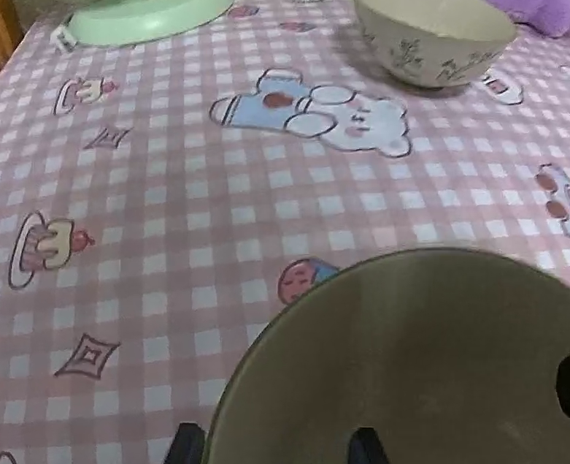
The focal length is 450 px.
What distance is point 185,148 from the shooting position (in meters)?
0.280

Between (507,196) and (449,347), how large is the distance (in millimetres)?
174

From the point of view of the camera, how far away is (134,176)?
265 millimetres

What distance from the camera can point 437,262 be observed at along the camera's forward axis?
12.1cm

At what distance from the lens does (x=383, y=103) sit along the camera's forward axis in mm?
317

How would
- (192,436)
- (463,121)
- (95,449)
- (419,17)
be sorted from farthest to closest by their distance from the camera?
(419,17)
(463,121)
(95,449)
(192,436)

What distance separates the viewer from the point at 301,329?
0.364 feet

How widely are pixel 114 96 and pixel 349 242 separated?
0.716ft

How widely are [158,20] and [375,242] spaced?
0.302 metres

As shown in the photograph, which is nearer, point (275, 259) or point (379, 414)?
point (379, 414)

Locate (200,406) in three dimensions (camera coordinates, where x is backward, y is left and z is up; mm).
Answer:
(-178, 36, -74)

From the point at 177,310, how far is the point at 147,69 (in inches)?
9.17

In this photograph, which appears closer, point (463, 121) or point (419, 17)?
point (463, 121)

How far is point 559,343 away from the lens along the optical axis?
0.112 m

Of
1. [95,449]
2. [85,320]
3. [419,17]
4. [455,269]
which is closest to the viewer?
[455,269]

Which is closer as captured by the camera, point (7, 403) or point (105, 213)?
point (7, 403)

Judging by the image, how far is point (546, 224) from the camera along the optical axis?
0.252 m

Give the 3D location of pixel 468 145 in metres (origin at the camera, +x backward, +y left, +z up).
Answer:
(-0.293, -0.127, 0.065)

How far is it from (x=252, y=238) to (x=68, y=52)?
0.993 feet

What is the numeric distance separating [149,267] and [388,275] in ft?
0.463

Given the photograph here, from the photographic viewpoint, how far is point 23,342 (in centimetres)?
19.4

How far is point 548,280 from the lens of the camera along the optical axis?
11.3cm

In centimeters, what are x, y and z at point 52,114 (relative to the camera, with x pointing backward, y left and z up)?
(-31.3, 17.9, 10.0)
